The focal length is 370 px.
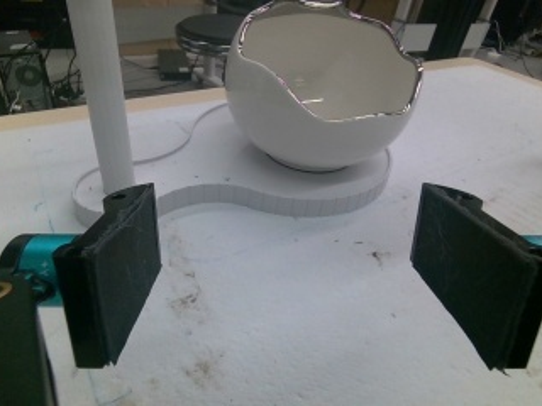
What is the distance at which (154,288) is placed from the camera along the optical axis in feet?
0.637

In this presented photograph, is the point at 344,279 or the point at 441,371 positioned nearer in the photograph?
the point at 441,371

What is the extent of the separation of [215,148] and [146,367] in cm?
17.7

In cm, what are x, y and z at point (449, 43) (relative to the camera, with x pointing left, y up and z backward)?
(-63.4, 57.0, -132.9)

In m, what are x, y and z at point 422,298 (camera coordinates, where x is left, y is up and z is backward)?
(-0.086, -0.054, -0.211)

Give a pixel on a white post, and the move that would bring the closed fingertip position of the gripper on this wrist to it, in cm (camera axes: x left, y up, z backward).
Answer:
(102, 102), offset (9.6, 6.2, -8.1)

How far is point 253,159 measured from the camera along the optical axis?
284mm

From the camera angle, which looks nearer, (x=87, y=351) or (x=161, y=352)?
(x=87, y=351)

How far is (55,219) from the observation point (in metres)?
0.226

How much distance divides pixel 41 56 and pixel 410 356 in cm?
162.8

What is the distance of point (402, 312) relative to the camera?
0.202 m

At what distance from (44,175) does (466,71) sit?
1.954 feet

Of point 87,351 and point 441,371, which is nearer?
point 87,351

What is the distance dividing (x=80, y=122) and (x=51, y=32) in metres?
2.572

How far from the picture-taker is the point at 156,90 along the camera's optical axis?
6.603ft

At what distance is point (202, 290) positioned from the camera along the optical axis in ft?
0.648

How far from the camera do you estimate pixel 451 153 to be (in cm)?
35.9

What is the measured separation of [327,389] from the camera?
163 mm
